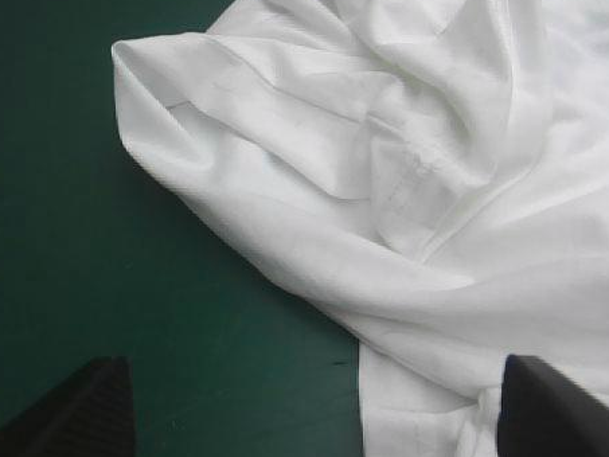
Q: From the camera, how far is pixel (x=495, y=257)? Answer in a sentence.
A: Looking through the camera, pixel (x=495, y=257) is about 243 millimeters away.
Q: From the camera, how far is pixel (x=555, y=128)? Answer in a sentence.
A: Looking through the camera, pixel (x=555, y=128) is about 273 millimeters away.
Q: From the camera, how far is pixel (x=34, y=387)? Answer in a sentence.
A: Looking through the camera, pixel (x=34, y=387) is about 239 millimeters away.
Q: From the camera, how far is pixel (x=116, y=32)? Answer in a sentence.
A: Looking through the camera, pixel (x=116, y=32) is about 330 millimeters away.
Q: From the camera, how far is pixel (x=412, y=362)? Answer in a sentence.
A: Looking through the camera, pixel (x=412, y=362) is about 229 millimeters away.
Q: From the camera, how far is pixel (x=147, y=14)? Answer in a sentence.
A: Looking through the camera, pixel (x=147, y=14) is about 335 millimeters away.
